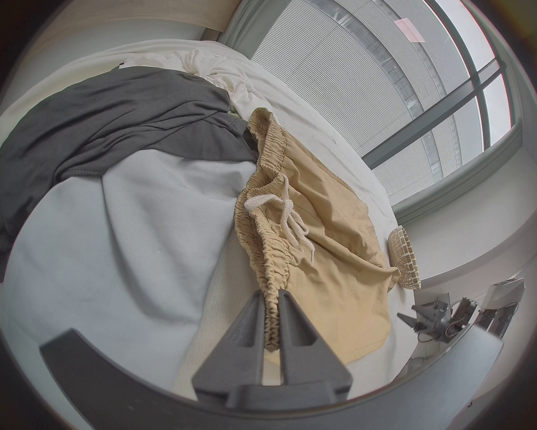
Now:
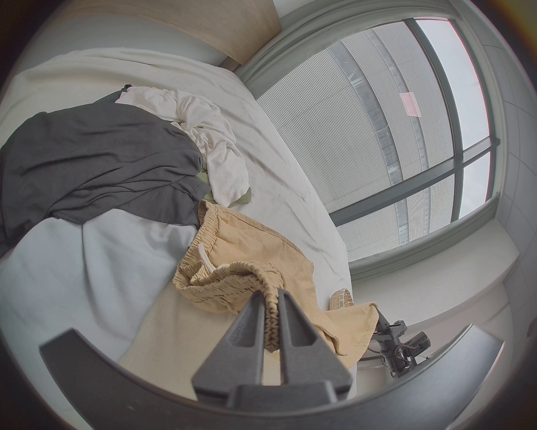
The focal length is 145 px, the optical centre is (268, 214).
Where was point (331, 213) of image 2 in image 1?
[362, 157]
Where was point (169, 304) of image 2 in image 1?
[237, 261]
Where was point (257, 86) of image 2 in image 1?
[246, 46]
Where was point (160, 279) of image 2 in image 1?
[220, 227]
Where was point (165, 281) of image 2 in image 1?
[227, 228]
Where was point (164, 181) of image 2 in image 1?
[197, 115]
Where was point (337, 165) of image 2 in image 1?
[356, 104]
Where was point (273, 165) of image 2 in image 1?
[294, 110]
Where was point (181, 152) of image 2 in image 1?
[205, 88]
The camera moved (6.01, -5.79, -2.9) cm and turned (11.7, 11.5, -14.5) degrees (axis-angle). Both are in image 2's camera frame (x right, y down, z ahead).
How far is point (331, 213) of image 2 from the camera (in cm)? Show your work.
In image 1: (362, 157)
Lens distortion: too large to triangulate
Depth ~ 149.3 cm
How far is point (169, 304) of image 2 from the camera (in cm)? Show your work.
In image 1: (237, 261)
Lens distortion: too large to triangulate
Depth ~ 14.9 cm
